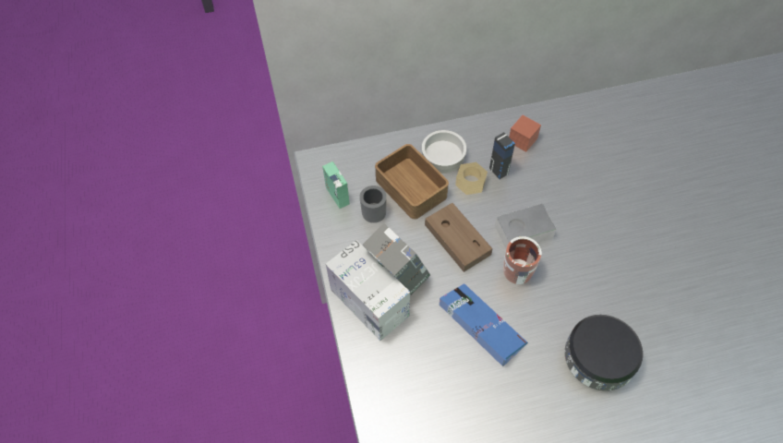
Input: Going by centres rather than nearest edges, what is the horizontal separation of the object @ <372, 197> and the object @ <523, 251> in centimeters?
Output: 20.9 cm
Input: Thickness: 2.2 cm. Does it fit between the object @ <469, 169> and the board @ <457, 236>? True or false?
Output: true
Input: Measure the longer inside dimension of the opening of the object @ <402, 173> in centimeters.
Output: 8.4 cm
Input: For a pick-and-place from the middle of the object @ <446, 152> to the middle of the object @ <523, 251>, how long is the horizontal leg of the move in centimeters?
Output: 20.7 cm
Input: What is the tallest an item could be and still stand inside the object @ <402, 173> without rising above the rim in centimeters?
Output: 3.0 cm
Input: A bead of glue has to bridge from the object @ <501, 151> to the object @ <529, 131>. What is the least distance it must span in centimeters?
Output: 4.2 cm
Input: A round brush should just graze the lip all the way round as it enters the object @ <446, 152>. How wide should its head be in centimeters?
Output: 5.5 cm
